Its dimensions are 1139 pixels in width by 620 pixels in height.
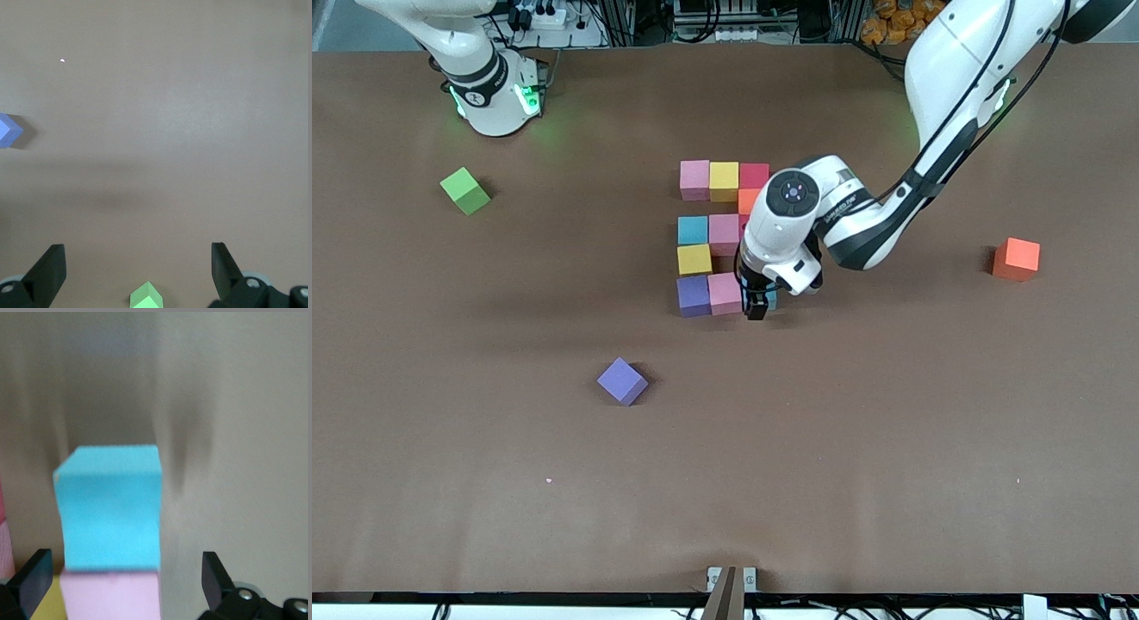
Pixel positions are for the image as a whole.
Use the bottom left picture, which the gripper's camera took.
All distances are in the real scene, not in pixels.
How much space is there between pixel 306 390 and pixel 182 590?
19.3cm

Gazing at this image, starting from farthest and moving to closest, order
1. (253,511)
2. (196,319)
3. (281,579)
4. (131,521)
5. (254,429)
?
(281,579), (253,511), (254,429), (196,319), (131,521)

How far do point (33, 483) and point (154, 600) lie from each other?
12.5cm

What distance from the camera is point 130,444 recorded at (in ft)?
0.626

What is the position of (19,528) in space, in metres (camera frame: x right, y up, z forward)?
(-0.114, -0.053, 0.211)

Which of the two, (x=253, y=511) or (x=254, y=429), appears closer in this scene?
(x=254, y=429)

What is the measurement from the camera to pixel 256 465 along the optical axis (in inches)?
7.83

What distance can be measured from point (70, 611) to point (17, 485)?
103 millimetres

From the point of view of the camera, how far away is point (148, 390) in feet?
0.590

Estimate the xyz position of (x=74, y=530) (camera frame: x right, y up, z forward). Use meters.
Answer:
(-0.045, -0.036, 0.142)

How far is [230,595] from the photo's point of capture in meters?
0.107

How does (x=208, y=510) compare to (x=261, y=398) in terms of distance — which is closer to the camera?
(x=261, y=398)

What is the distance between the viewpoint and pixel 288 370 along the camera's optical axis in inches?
7.03

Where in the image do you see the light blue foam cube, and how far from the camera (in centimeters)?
[110, 508], 13.8 centimeters

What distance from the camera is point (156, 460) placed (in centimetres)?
15.4

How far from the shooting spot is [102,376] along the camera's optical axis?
0.578 ft

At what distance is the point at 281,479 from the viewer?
0.203m

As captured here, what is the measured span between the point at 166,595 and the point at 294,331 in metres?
0.232
